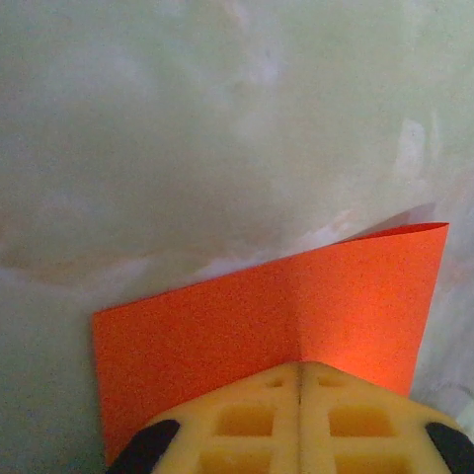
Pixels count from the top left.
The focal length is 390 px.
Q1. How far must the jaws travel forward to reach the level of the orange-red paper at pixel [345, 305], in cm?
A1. In the gripper's forward direction, the gap from the tips to the orange-red paper at pixel [345, 305] measures 0.7 centimeters.

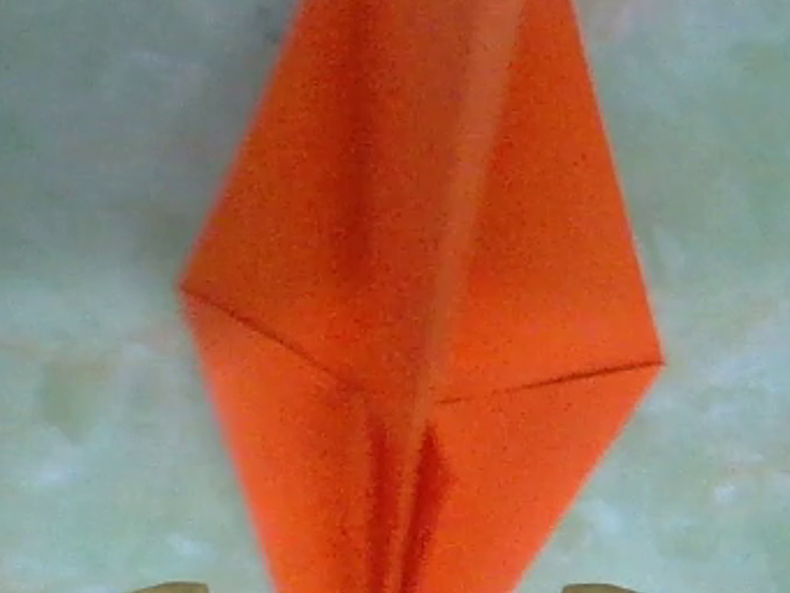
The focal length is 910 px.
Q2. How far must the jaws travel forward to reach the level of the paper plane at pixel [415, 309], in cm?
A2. In the gripper's forward direction, the gap from the tips to the paper plane at pixel [415, 309] measures 12.2 centimeters.

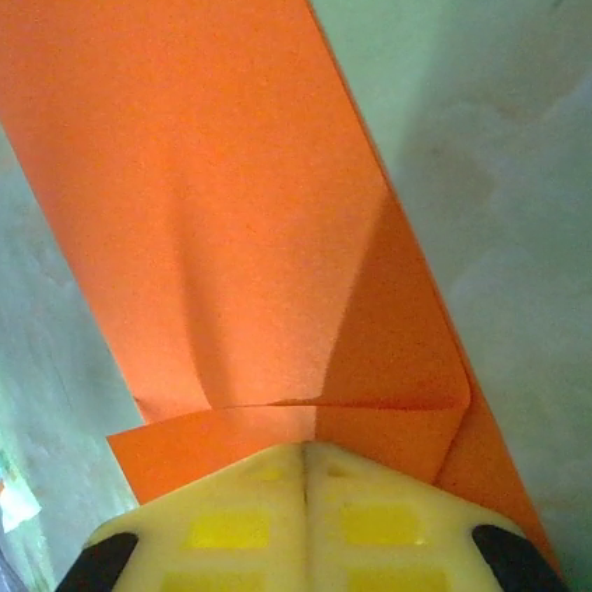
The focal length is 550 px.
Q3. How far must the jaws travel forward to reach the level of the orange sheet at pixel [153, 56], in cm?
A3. In the gripper's forward direction, the gap from the tips to the orange sheet at pixel [153, 56] measures 2.7 centimeters.

